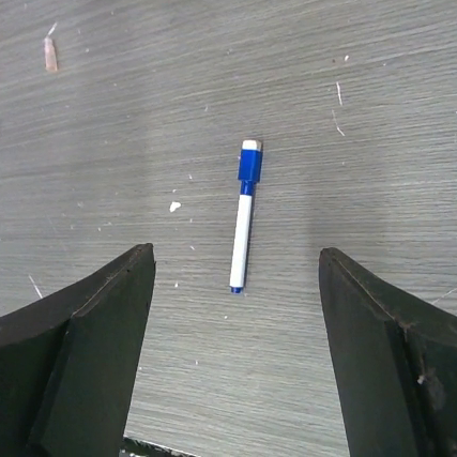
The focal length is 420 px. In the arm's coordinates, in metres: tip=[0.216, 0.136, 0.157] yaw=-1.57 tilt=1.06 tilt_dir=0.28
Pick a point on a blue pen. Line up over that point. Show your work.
Blue pen: pixel (250, 156)
Spot straight below the gripper: (338, 254)
Gap right in the image: about -0.057 m
Gap up in the image: about 0.070 m
Image right, in the arm's axes = (cos(yaw), sin(yaw)) = (cos(-1.57), sin(-1.57)) = (0.001, -1.000)
Image up, in the arm's axes = (-sin(yaw), cos(yaw)) = (1.000, 0.001)
Move = gap right * image right + gap up * image up = -0.057 * (0.001, -1.000) + 0.070 * (1.000, 0.001) = (0.070, 0.057) m
Target = tip + move = (0.216, 0.136) + (0.070, 0.057) = (0.286, 0.193) m
Distance to move = sqrt(0.070^2 + 0.057^2) = 0.090 m
Lined up before moving (within 0.02 m)? 0.090 >= 0.02, so no
